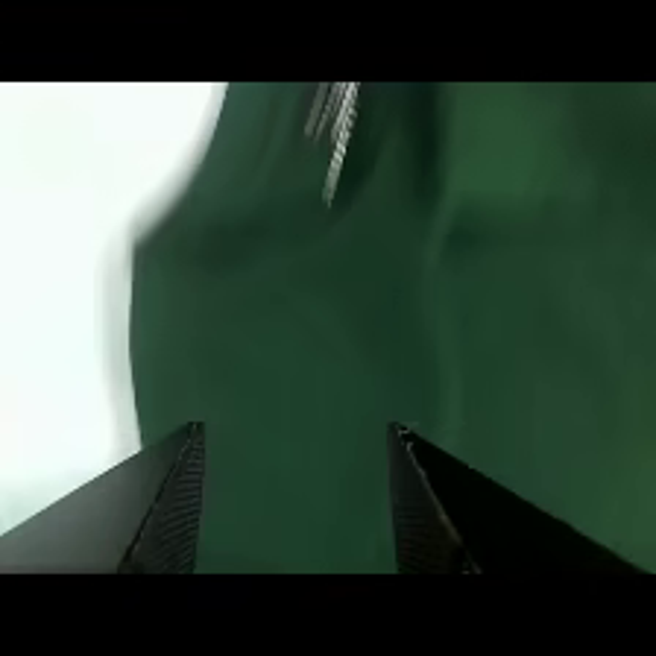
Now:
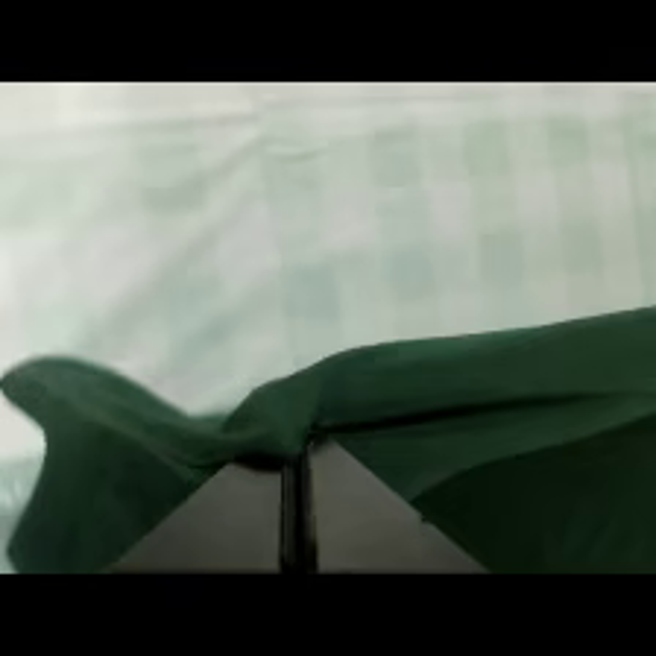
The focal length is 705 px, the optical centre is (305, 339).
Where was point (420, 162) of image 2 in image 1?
out of view
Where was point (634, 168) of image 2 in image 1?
out of view
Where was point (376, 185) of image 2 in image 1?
out of view
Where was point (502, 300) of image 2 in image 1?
out of view
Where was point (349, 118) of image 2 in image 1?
out of view
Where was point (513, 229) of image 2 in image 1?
out of view
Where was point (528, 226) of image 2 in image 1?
out of view
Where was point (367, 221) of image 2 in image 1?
out of view
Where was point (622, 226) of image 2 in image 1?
out of view
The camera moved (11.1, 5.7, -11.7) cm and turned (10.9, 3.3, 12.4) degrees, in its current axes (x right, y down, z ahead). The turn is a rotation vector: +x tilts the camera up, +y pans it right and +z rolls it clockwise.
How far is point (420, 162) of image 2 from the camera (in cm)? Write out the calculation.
In image 1: out of view, so can't triangulate
Depth ≈ 48.4 cm
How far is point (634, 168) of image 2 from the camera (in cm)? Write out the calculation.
In image 1: out of view, so can't triangulate
Depth ≈ 56.1 cm
